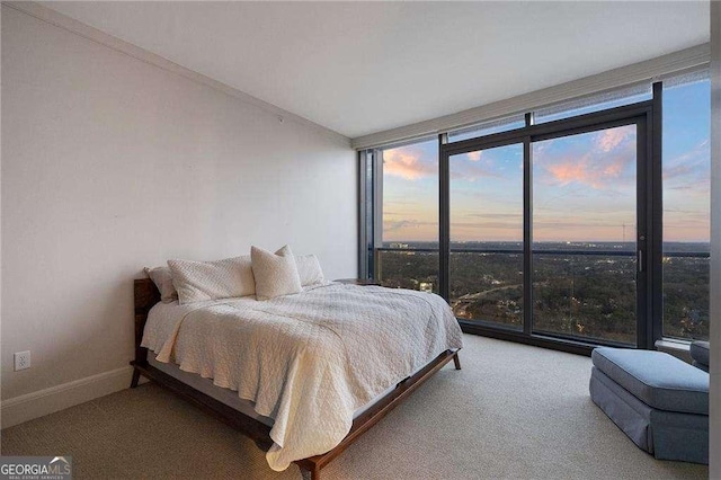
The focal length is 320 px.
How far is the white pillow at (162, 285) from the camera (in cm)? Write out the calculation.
Opposite edges: (154, 267), (174, 301)
Actual span: about 30.5 cm
Span in pixels = sqrt((174 - 154)^2 + (301 - 267)^2) = 39 px
Distance from the camera = focal length * actual span / span in pixels = 320 * 30.5 / 39 = 250.3 cm
